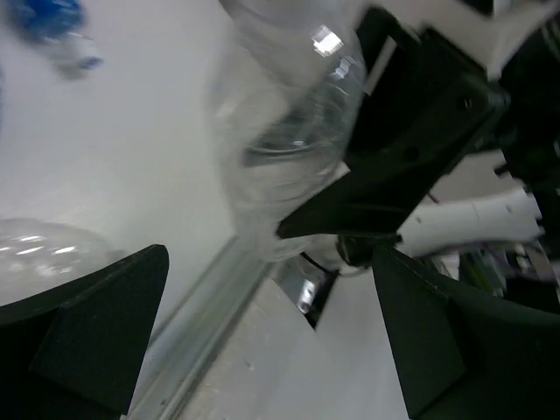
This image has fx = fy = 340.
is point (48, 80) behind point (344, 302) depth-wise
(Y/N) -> N
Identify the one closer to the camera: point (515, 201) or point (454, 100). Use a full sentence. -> Comparing how far point (515, 201) and point (454, 100) are from the camera, the nearer is point (454, 100).
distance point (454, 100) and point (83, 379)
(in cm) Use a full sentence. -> Between point (454, 100) and point (83, 379), the distance is 19.0 centimeters.
